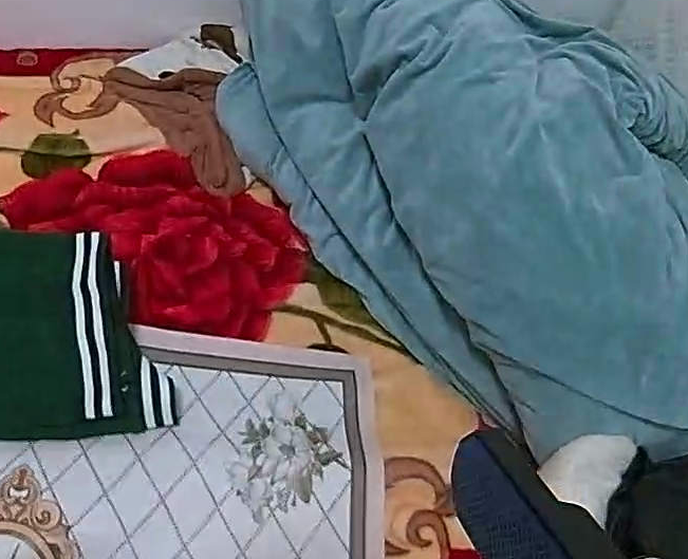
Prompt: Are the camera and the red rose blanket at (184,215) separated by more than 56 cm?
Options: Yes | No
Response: Yes

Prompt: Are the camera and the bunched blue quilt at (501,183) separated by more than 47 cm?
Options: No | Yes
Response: Yes

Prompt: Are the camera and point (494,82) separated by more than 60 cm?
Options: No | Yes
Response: Yes

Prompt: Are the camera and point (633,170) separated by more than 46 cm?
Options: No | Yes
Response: Yes

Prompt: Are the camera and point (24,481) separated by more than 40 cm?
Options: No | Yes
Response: Yes

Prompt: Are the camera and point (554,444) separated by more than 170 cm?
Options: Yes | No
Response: No

